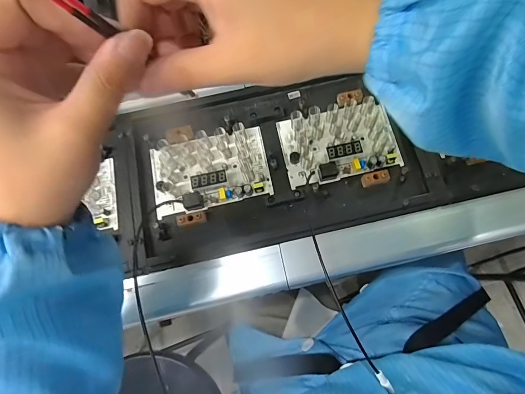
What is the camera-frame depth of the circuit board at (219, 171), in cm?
38.1
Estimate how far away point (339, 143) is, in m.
0.37
